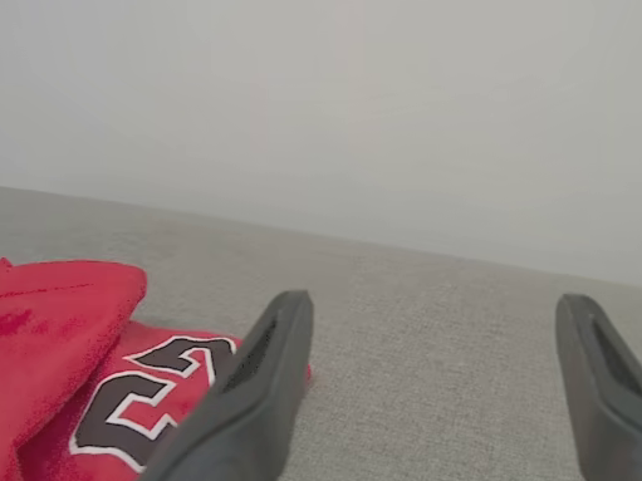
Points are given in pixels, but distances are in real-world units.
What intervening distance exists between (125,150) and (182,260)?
34.1cm

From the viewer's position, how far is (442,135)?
0.61 m

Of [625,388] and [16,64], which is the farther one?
[16,64]

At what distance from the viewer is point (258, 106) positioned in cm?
67.3

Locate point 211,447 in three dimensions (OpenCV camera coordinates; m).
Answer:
(-0.013, 0.025, 0.081)

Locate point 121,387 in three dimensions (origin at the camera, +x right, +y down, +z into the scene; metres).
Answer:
(-0.078, 0.059, 0.269)

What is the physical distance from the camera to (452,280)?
42.0cm

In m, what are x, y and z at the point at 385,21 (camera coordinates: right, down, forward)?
(0.061, -0.210, 0.582)

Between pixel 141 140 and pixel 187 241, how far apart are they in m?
0.29

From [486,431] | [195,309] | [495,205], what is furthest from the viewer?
[495,205]

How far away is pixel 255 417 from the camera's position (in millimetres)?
86

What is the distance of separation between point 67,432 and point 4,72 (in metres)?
0.64

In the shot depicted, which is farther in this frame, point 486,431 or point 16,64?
point 16,64

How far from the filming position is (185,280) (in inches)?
17.34

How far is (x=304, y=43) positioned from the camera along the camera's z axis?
62.2cm

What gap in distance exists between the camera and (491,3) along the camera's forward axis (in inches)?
21.08

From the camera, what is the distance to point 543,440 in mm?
285

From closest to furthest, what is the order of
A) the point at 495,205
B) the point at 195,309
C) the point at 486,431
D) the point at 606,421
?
the point at 606,421, the point at 486,431, the point at 195,309, the point at 495,205

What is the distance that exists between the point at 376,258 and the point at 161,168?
384mm

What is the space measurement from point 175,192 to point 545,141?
423mm

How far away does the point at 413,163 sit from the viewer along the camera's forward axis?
0.64 m

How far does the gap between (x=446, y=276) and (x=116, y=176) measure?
49.0 cm

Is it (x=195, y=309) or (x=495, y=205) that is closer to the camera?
(x=195, y=309)
